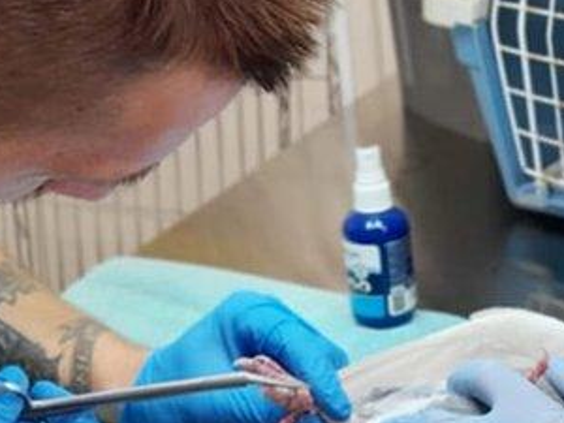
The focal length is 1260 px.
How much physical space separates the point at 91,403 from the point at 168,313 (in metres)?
0.30

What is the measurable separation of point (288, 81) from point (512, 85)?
56cm

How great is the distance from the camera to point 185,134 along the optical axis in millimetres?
827

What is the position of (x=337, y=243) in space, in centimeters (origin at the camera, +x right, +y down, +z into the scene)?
(6, 3, 138)

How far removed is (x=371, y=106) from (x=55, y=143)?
1055mm

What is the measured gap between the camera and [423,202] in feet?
4.73

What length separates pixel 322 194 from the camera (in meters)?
1.52

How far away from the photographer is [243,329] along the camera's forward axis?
1.04m

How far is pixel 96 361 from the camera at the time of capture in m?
1.11

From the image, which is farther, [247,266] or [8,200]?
[247,266]

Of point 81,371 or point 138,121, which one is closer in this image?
point 138,121

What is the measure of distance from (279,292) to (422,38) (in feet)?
1.70

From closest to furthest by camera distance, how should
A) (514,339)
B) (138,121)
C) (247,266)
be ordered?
(138,121)
(514,339)
(247,266)

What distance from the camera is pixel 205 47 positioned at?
2.50 ft

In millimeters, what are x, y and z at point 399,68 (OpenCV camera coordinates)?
(161, -196, 1714)

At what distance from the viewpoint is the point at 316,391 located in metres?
0.96

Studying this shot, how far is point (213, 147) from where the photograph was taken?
2.17m

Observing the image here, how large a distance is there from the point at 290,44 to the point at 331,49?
0.95 m

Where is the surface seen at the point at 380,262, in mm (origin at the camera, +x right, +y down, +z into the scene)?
(90, 46, 1141)

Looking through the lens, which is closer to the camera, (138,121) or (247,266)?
(138,121)

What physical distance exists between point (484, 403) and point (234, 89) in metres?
0.29

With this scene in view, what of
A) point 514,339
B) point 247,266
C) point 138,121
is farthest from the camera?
point 247,266

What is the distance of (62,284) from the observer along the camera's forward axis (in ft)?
7.71
